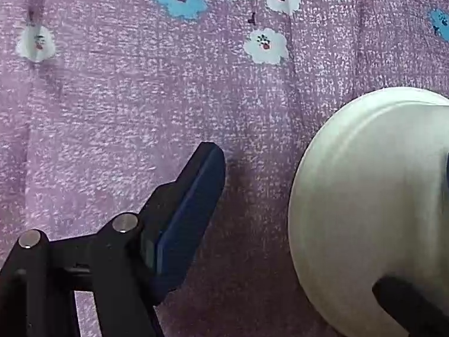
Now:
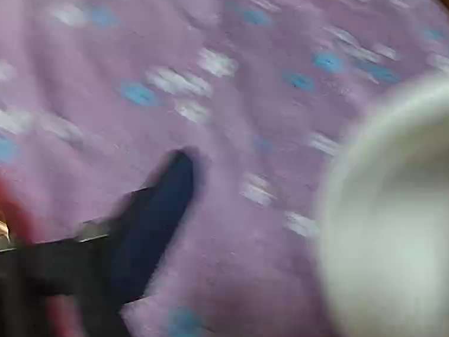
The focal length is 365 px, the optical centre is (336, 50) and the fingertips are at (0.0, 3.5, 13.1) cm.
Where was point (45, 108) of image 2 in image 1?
[19, 0]
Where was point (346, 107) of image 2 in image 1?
out of view
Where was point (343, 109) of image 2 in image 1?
out of view
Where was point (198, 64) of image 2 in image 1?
out of view
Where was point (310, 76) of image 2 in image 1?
out of view
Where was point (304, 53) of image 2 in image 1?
out of view
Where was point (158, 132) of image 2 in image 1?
[193, 74]
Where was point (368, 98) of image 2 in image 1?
out of view
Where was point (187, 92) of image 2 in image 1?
[261, 9]
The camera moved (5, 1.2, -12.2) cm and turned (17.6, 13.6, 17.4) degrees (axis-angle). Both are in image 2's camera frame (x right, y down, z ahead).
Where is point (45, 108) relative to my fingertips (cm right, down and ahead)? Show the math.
Match in image 1: (19, 0)
Lens distortion: noticeable, but triangulation still works here
Corrected for the turn = (19, 0) rotated by (-17.6, -13.6, -17.4) degrees = (-184, 266)
Disparity in x = -184 − 45 = -229 px
Pixels from centre = -184 − 336 = -520 px
Depth = (focal length × move right − pixels from centre × move ahead) ÷ disparity = (365 × 5 − (-520) × (-12.2)) ÷ (-229) = (1825 − 6344) ÷ (-229) = -4519 ÷ (-229) = 19.7 cm
Right of the camera ≈ -20.8 cm
Down from the camera ≈ 4.2 cm
From the fingertips = (right, down, depth) − fingertips = (-20.8, 4.2, 19.7) − (0.0, 3.5, 13.1) = (-20.8, 0.7, 6.6) cm
Between the fingers? no
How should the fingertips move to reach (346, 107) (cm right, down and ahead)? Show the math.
Match in image 1: out of view, so can't triangulate
Estimated depth ≈ 33.9 cm
Right of the camera = (x − centre x) × depth ÷ focal length = (346 − 336) × 33.9 ÷ 365 = 0.9 cm
Down from the camera = (y − centre y) × depth ÷ focal length = (107 − 50) × 33.9 ÷ 365 = 5.3 cm
From the fingertips = (right, down, depth) − fingertips = (0.9, 5.3, 33.9) − (0.0, 3.5, 13.1) = (0.9, 1.8, 20.8) cm
Between the fingers? no
